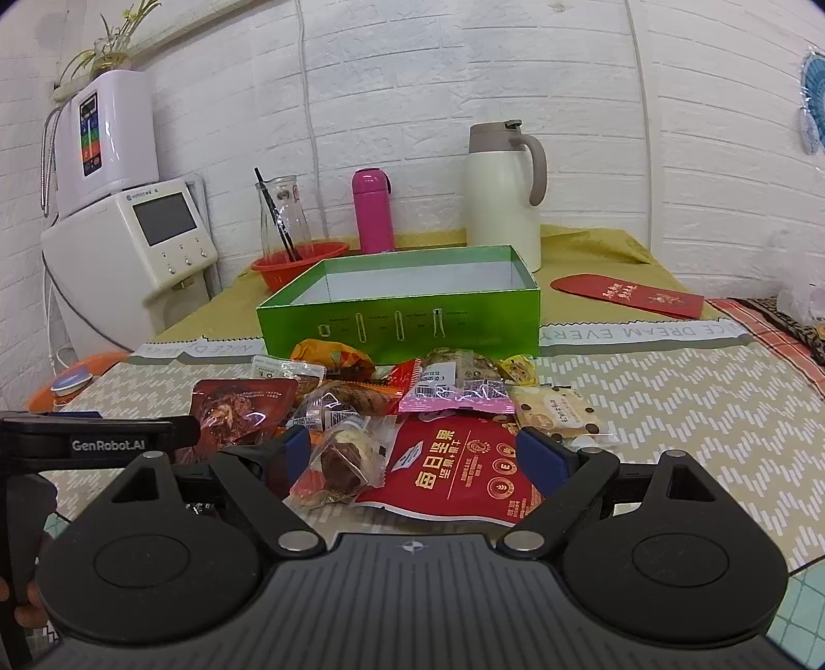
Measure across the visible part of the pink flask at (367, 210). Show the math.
Physical size: about 6.3 cm
Opposite edges: (355, 212), (390, 209)
Apparent size = sqrt((390 - 355)^2 + (212 - 209)^2) = 35 px
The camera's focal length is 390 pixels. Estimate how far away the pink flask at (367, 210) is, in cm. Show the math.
Distance = focal length * physical size / apparent size = 390 * 6.3 / 35 = 70.2 cm
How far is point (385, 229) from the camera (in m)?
0.676
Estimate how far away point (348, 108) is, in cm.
65.8
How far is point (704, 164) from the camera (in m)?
0.574
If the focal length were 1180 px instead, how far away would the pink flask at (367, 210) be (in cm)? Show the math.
Distance = focal length * physical size / apparent size = 1180 * 6.3 / 35 = 212.4 cm
